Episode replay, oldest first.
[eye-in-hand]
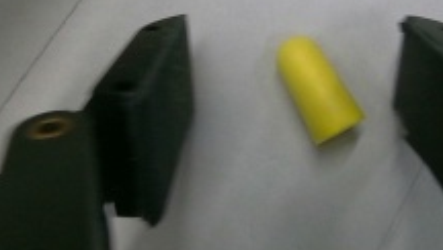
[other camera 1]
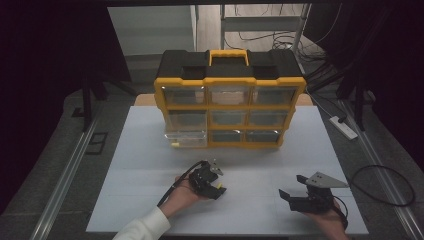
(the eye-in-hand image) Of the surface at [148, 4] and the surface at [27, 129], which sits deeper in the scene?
the surface at [148, 4]

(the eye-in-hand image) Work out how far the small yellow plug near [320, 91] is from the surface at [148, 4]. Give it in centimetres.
about 5 cm

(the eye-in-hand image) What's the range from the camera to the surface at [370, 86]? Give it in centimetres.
about 11 cm

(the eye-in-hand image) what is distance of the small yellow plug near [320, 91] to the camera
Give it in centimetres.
about 9 cm

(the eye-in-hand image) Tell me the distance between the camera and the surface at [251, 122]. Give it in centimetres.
about 11 cm

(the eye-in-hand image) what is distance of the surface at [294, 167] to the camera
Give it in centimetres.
about 10 cm

